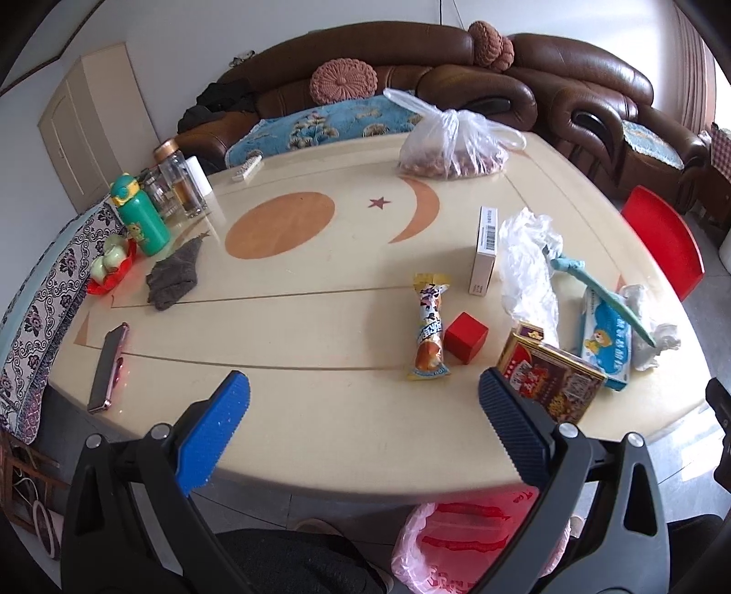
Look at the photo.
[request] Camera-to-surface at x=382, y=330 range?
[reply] 0.285 m
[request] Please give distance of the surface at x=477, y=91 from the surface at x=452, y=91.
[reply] 0.101 m
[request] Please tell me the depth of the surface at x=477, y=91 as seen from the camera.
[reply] 0.812 m
